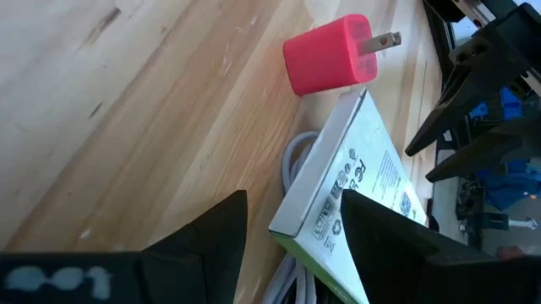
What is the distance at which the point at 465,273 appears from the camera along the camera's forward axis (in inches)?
1.91

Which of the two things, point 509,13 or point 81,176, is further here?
point 509,13

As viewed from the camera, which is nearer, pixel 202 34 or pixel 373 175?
pixel 202 34

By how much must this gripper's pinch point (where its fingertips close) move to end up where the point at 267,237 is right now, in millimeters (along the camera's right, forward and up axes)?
(-12, 26, -22)

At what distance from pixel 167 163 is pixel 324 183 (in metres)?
0.06

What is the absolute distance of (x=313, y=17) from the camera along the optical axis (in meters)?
0.17

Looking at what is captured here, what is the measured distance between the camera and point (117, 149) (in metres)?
0.09

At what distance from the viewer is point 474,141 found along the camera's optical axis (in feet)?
0.60

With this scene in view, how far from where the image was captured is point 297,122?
15.8 centimetres

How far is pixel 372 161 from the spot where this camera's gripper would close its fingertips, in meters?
0.05

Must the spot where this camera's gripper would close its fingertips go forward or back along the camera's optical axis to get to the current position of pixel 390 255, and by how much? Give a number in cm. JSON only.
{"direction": "back", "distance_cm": 3.7}

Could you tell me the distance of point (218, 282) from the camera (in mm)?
67

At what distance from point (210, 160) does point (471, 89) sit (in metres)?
0.16

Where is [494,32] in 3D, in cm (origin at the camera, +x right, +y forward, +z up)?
(12.2, 14.8, 6.7)

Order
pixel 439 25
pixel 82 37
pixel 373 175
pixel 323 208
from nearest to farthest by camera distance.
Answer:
pixel 82 37
pixel 323 208
pixel 373 175
pixel 439 25

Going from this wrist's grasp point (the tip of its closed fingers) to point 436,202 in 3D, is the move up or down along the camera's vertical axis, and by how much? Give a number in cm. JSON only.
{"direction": "down", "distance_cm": 5.2}

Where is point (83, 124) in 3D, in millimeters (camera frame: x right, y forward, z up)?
(-55, 79, 9)

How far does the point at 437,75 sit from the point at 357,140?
0.43m

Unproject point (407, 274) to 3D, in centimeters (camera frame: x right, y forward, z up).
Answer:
(3.2, 6.5, -2.8)

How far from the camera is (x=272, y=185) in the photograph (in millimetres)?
139

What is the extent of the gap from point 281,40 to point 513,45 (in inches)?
4.93

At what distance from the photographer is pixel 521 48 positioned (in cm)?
14.7

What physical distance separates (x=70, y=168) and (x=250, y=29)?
9.7 cm

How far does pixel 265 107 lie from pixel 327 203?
0.06m

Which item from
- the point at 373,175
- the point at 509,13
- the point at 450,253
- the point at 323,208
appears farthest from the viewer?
the point at 509,13

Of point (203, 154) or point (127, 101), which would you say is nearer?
point (127, 101)

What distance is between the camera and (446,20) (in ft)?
0.65
